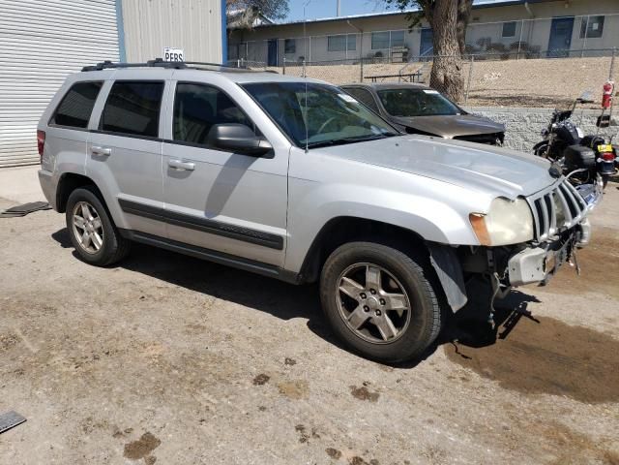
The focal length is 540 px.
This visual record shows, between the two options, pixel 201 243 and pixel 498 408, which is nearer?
pixel 498 408

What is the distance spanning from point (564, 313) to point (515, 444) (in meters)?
1.89

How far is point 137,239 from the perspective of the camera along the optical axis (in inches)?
185

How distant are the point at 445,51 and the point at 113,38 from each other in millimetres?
8153

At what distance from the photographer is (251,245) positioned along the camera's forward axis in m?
3.86

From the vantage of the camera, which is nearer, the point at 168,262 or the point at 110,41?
the point at 168,262

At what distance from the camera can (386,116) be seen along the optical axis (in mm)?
8375

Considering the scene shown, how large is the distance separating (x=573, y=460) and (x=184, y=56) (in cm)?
1310

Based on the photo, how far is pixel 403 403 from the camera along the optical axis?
3076 millimetres

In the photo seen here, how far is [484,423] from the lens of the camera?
9.53 ft

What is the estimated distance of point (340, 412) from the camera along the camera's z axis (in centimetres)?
298

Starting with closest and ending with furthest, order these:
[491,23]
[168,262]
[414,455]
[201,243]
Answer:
[414,455] → [201,243] → [168,262] → [491,23]

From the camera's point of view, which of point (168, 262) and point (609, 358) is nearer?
point (609, 358)

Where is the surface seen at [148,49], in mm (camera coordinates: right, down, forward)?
(-3872, -4383, 12914)

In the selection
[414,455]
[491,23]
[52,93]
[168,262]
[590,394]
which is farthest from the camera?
[491,23]

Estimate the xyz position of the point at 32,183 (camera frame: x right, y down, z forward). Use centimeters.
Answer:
(-486, -86, 941)

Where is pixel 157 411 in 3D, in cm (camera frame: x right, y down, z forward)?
(-84, 99, 297)

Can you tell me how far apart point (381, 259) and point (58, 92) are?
12.5ft

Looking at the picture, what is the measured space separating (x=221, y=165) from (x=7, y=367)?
1.90 meters

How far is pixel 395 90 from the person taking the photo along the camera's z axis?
9.10 m

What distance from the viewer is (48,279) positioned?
4.88 m

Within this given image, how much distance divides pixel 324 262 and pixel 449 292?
3.18 feet

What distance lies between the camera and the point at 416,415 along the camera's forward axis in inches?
117
